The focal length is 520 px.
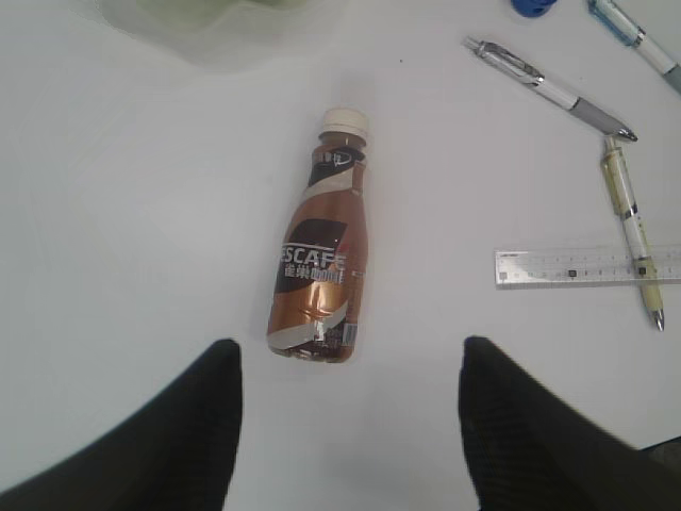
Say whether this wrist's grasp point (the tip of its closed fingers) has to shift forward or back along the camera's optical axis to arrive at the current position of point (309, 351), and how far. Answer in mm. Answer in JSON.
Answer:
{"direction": "forward", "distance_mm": 193}

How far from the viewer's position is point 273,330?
12.70 inches

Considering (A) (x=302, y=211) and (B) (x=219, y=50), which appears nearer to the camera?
(A) (x=302, y=211)

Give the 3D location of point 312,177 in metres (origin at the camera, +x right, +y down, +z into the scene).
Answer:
(-0.019, -0.040, 0.344)

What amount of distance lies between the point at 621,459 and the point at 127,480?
0.07 metres

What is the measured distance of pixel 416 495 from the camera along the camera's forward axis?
36.7 centimetres

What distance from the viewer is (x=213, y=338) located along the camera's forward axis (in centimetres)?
36.5

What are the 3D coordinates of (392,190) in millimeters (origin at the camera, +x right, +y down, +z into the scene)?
(38, -35, 384)

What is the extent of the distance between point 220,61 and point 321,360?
22.5cm

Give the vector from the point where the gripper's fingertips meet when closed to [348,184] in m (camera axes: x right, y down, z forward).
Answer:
(0.003, -0.066, 0.215)

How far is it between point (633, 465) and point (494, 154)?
341 mm

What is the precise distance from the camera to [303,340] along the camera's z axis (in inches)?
12.32

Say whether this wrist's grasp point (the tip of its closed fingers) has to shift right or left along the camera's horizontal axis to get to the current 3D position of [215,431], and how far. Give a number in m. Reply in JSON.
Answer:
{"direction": "left", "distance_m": 0.026}

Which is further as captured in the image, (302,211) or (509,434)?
(302,211)

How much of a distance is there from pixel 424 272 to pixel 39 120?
291mm

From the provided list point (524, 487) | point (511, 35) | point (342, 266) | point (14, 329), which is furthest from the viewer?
point (511, 35)

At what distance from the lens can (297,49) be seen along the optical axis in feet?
1.27

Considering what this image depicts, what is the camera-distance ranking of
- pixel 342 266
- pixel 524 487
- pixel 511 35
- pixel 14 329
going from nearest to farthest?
pixel 524 487
pixel 342 266
pixel 14 329
pixel 511 35

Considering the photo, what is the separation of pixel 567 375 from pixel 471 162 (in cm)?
16.9

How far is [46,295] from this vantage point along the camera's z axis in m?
0.36

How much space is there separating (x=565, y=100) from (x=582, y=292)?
0.467 ft

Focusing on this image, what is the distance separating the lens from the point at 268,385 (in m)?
0.36

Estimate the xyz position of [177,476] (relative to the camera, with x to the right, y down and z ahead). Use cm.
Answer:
(-2.4, 3.6, 7.9)

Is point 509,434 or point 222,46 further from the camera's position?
point 222,46

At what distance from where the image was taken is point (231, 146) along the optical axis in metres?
0.38

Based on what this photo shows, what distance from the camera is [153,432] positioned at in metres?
0.08

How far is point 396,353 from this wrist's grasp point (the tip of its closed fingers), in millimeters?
261
